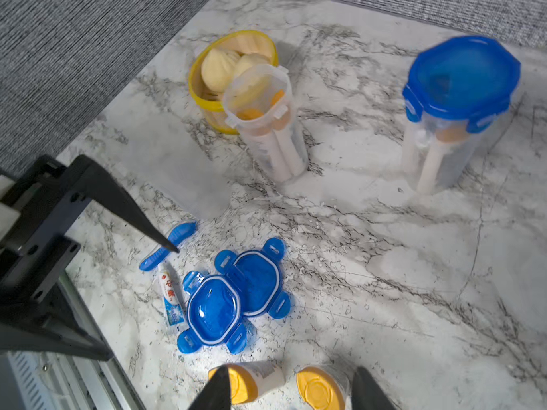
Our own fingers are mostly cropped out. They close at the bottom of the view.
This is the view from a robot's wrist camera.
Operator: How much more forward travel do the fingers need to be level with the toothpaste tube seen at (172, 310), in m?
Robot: Roughly 0.225 meters.
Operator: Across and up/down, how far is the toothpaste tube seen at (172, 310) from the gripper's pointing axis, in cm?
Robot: Left by 16.9 centimeters, then down by 17.0 centimeters.
